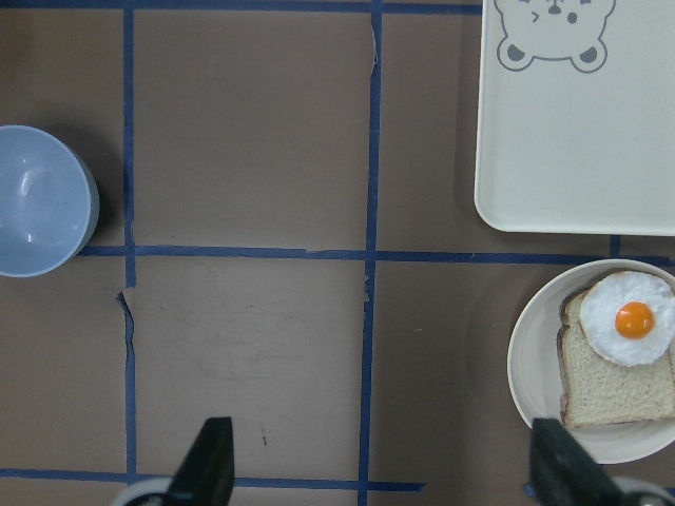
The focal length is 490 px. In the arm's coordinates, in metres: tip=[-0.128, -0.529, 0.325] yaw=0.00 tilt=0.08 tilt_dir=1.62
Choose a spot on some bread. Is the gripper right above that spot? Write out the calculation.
Bread: pixel (603, 392)
Spot straight below the gripper: (357, 302)
Error right in the image ≈ 0.236 m
Error up in the image ≈ -0.090 m
Image right, in the arm's axes = (cos(yaw), sin(yaw)) = (cos(0.00), sin(0.00)) = (1.000, 0.000)
Image up, in the arm's axes = (-sin(yaw), cos(yaw)) = (0.000, 1.000)
Move = error right * image right + error up * image up = 0.236 * (1.000, 0.000) + (-0.090) * (0.000, 1.000) = (0.236, -0.090) m
Target = tip + move = (-0.128, -0.529) + (0.236, -0.090) = (0.108, -0.619) m
Distance to move = sqrt(0.236^2 + (-0.090)^2) = 0.253 m
Lined up (within 0.02 m)? 0.253 >= 0.02, so no
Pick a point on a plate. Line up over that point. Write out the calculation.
Plate: pixel (535, 384)
Spot straight below the gripper: (357, 302)
Error right in the image ≈ 0.175 m
Error up in the image ≈ -0.085 m
Image right, in the arm's axes = (cos(yaw), sin(yaw)) = (cos(0.00), sin(0.00)) = (1.000, 0.000)
Image up, in the arm's axes = (-sin(yaw), cos(yaw)) = (0.000, 1.000)
Move = error right * image right + error up * image up = 0.175 * (1.000, 0.000) + (-0.085) * (0.000, 1.000) = (0.175, -0.085) m
Target = tip + move = (-0.128, -0.529) + (0.175, -0.085) = (0.047, -0.614) m
Distance to move = sqrt(0.175^2 + (-0.085)^2) = 0.195 m
Lined up before the move (within 0.02 m)? 0.195 >= 0.02, so no
